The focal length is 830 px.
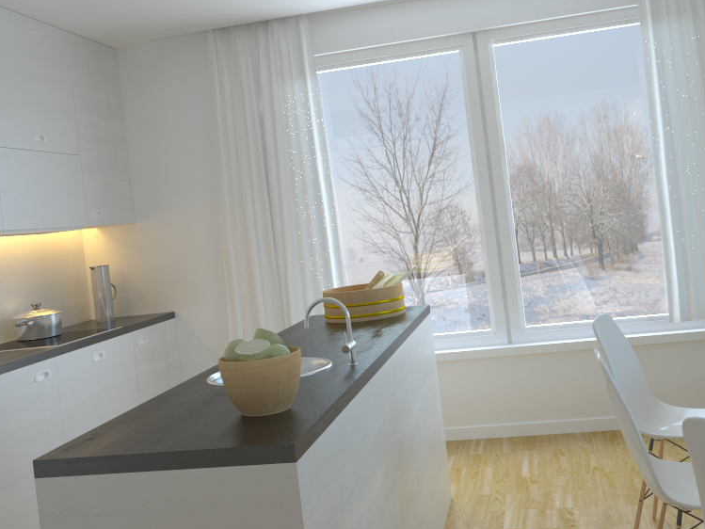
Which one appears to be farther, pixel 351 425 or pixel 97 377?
pixel 97 377

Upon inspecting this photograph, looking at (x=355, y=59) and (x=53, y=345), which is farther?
(x=355, y=59)

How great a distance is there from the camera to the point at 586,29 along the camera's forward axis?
16.0ft

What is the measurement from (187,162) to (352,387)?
3406mm

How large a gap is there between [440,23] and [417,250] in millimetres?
1406

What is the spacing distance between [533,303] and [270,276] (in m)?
1.63

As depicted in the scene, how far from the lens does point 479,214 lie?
510cm

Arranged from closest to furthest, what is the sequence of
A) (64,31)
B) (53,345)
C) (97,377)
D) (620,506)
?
(620,506) → (53,345) → (97,377) → (64,31)

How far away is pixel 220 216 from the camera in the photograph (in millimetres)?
5297

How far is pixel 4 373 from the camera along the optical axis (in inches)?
147

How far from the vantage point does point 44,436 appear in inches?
156

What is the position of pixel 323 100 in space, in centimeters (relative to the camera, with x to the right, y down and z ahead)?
(-19, -105, 526)

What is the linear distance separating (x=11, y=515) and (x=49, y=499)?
207cm

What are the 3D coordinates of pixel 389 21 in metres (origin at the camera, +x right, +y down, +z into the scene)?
(0.23, -1.50, 5.05)

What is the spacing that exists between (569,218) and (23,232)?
3140 millimetres

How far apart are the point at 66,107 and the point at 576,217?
10.1 feet

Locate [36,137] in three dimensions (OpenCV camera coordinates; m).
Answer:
(-1.70, -0.68, 4.48)

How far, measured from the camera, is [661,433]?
317 centimetres

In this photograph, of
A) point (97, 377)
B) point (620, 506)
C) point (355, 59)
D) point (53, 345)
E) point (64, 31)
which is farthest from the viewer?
point (355, 59)

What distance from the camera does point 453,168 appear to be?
5123 millimetres

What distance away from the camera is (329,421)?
2039 mm

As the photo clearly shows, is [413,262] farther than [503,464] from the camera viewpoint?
Yes

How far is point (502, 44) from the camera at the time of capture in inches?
197
